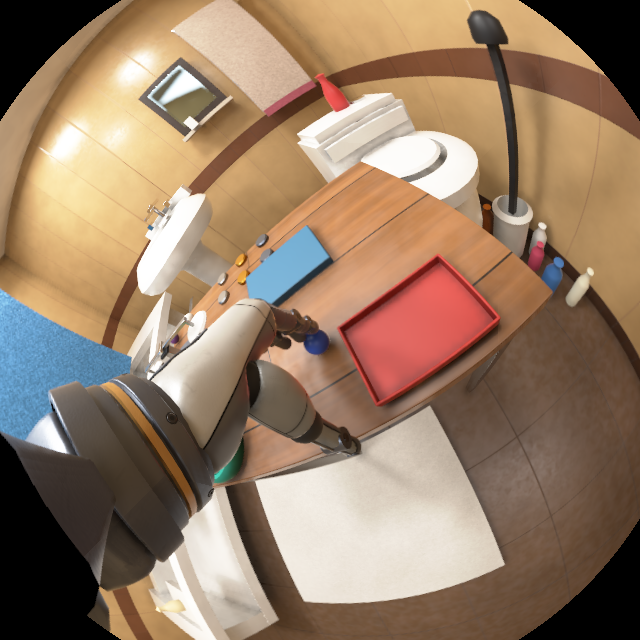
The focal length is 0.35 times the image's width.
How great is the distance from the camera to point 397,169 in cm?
51.1

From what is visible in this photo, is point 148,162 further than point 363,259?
Yes

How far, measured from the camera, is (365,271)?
0.840 ft

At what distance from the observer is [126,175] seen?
102.9 centimetres

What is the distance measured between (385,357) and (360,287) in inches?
3.47

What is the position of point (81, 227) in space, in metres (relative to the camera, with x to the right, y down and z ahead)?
(-2.079, -0.806, 1.061)

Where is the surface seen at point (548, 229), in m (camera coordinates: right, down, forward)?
(1.039, -0.412, 0.594)

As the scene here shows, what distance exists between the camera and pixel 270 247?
0.395 metres

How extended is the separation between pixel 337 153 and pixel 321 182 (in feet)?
4.379

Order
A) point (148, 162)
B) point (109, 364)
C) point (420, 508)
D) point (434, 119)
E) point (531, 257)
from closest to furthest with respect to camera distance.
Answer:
1. point (420, 508)
2. point (531, 257)
3. point (434, 119)
4. point (109, 364)
5. point (148, 162)

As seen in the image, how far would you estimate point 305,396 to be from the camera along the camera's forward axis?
10.9cm

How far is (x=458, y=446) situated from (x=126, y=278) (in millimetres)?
2784

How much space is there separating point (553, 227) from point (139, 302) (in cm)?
325.4

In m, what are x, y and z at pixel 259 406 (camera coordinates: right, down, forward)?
(-0.026, 0.038, 0.092)

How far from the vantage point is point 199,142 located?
1.136 metres

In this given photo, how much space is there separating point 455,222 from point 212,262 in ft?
3.882

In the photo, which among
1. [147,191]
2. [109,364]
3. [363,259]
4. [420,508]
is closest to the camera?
[363,259]

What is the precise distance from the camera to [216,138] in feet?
3.829

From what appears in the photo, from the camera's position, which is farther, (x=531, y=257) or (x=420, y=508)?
(x=531, y=257)

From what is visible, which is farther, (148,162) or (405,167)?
(148,162)

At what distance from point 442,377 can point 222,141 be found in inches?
74.95

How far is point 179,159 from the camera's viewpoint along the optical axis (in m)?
1.165

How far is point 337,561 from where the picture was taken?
64.4 centimetres
